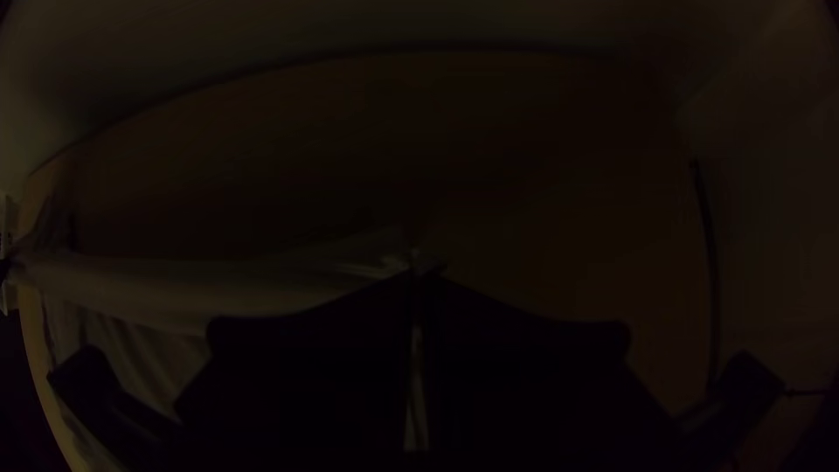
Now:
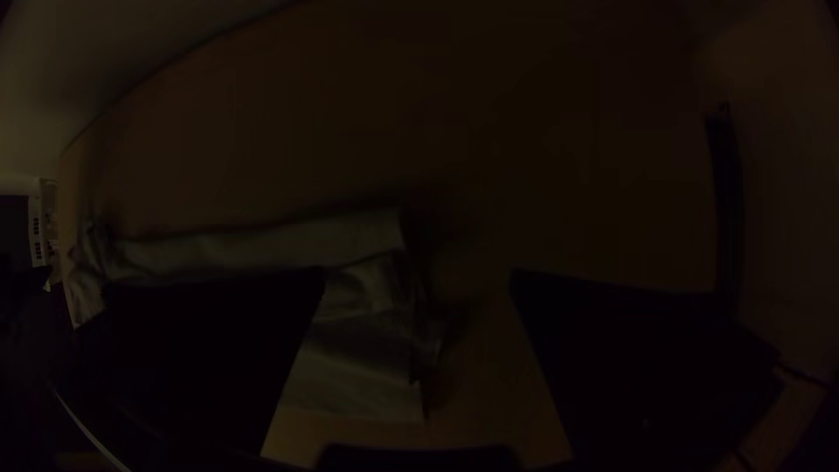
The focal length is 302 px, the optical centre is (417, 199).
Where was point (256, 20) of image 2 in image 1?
[237, 78]
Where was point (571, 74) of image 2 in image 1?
[577, 163]
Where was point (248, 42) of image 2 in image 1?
[226, 102]
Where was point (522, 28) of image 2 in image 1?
[528, 113]
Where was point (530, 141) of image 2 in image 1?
[541, 238]
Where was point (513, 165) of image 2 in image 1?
[524, 265]
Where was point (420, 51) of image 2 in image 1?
[423, 136]
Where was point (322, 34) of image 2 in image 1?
[312, 105]
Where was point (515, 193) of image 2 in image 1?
[526, 294]
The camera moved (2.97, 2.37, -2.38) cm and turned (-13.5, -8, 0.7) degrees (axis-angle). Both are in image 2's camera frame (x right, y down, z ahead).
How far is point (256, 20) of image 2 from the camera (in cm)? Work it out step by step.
Match in image 1: (237, 78)
Lens distortion: too large to triangulate
Depth: about 24.3 cm
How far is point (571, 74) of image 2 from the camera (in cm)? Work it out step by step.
Match in image 1: (577, 163)
Lens distortion: too large to triangulate
Depth: about 20.7 cm
